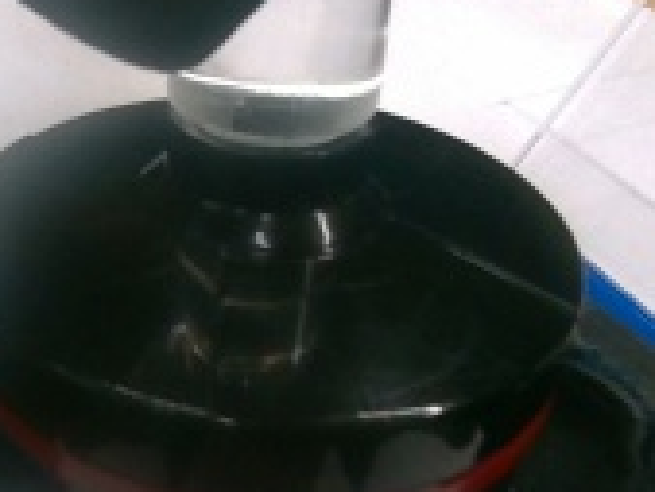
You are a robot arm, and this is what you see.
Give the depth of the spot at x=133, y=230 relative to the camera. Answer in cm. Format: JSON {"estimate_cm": 7.7}
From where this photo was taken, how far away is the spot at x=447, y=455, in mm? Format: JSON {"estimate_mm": 72}
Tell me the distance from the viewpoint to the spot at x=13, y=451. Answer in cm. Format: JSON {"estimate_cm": 7.4}
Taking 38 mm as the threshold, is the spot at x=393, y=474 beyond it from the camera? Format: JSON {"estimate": true}
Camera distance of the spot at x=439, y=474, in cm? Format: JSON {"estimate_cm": 7.2}
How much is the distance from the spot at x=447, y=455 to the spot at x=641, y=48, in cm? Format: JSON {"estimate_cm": 37.6}
